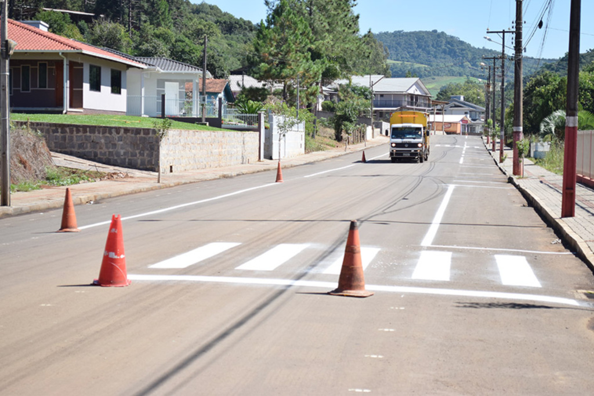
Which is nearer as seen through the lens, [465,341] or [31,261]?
[465,341]

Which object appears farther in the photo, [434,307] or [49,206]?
[49,206]

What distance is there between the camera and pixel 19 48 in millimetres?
37188

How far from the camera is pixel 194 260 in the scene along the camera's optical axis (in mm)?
10531

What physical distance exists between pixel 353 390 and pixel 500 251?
7.63m

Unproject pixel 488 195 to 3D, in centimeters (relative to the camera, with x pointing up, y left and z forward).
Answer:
(8, -621, 2327)

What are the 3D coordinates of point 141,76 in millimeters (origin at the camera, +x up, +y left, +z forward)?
(7932, 10142, 46781)

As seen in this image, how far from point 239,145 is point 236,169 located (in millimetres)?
4361

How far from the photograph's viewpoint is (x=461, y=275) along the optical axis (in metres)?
9.86

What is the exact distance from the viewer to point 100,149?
27.8 meters

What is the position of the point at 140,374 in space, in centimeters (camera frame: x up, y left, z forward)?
(-134, 119, 546)

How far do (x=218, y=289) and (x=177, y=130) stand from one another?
2157 centimetres

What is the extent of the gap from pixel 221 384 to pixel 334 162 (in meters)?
39.7

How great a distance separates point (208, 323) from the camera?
22.7 feet

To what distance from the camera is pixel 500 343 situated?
21.2 feet

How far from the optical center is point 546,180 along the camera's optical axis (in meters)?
28.9

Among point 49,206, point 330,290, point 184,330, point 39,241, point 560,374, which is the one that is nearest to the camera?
point 560,374

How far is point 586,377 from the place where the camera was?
18.2ft

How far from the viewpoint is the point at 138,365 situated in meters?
5.66

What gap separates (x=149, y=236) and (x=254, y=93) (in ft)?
155

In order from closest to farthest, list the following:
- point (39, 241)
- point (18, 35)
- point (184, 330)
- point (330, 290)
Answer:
point (184, 330) < point (330, 290) < point (39, 241) < point (18, 35)

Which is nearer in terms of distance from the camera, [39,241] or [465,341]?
[465,341]

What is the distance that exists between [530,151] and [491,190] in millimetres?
27136
